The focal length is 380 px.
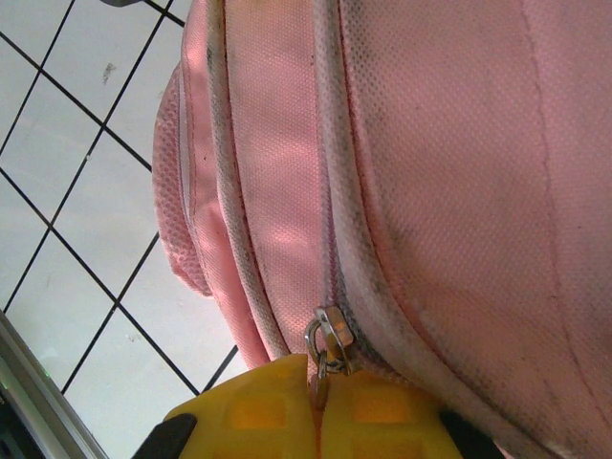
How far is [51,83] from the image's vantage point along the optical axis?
12.90 inches

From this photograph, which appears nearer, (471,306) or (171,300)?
(471,306)

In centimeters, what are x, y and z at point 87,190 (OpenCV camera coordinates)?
(-17.8, -3.5, 30.6)

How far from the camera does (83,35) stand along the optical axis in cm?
31.4

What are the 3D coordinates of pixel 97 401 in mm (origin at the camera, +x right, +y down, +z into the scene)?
(-164, 132, 294)

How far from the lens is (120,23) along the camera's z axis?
0.981 feet

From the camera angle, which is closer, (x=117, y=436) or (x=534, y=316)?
(x=534, y=316)

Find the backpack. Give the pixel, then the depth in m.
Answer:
(459, 143), 0.070 m

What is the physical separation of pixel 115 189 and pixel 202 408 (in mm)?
272

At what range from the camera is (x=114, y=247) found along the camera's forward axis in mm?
293

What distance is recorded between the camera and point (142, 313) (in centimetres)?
28.0

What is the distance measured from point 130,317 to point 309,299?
0.783ft

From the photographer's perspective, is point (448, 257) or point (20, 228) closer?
point (448, 257)

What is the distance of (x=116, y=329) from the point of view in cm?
28.9

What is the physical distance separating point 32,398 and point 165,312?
6.66 inches

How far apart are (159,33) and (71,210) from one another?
16.0cm

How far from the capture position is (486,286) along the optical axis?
0.074 meters

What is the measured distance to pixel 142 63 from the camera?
0.948 ft
